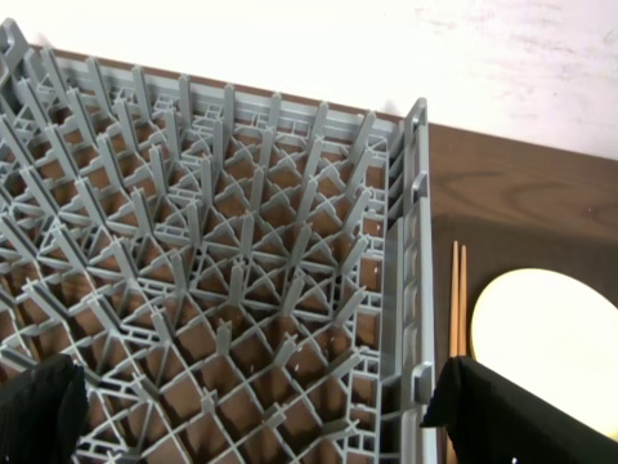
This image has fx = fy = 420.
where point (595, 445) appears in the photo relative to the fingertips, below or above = Below.
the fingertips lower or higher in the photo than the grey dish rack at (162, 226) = Lower.
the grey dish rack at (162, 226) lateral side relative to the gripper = Left.
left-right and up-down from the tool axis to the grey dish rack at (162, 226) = 101mm left, 122mm down.
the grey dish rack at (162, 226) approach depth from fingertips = 342mm.
